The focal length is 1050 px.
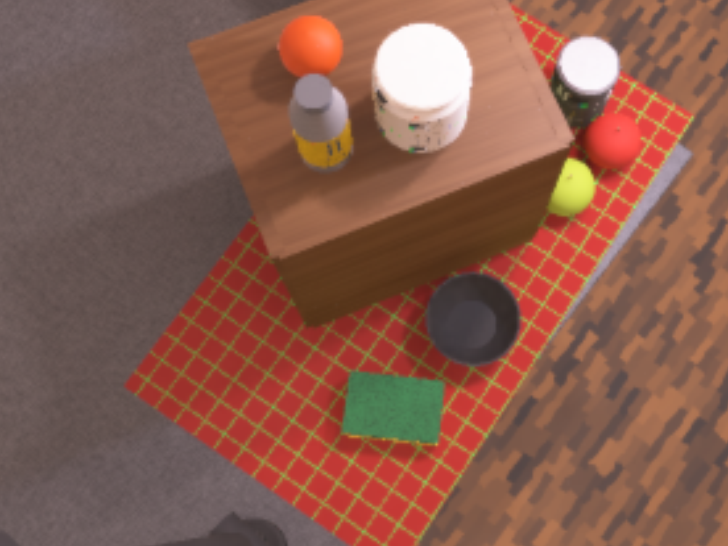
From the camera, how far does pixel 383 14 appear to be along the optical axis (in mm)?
982

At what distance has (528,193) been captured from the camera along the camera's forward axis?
3.423ft

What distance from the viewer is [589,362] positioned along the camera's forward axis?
2124mm

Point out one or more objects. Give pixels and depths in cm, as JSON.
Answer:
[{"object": "bowl", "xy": [473, 320], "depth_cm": 122.6}, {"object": "can", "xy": [584, 80], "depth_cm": 118.0}, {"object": "ball", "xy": [309, 46], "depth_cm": 91.8}, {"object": "jar", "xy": [420, 88], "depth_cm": 85.6}]

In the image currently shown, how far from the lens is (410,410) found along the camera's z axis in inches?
46.47

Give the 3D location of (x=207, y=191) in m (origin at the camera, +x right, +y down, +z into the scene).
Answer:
(-0.188, -0.100, 1.285)

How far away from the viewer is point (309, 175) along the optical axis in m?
0.946

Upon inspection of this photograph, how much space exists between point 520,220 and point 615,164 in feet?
0.575

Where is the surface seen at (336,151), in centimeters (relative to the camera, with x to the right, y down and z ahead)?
(-2.3, -10.5, 90.3)

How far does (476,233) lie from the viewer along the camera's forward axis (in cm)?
111.1

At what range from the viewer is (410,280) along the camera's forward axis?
119.9 cm

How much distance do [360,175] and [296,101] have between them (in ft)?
0.418

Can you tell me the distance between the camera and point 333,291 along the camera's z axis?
3.636ft
